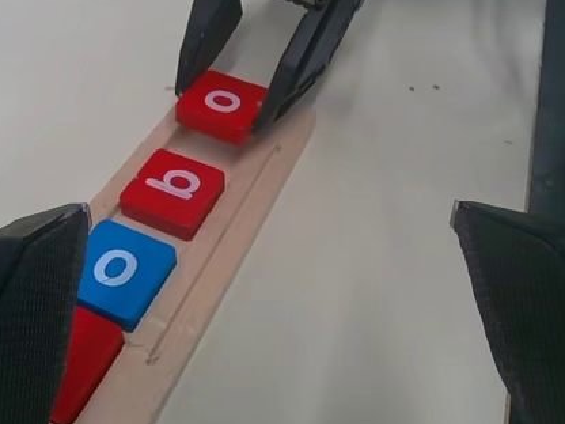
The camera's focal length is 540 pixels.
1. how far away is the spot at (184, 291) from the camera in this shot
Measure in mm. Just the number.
178
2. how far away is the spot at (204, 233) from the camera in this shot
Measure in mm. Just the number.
194
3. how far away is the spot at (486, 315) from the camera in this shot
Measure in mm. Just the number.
99
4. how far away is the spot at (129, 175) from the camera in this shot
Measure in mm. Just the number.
209
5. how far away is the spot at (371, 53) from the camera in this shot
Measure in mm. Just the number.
281
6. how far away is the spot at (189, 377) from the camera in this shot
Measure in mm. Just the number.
164
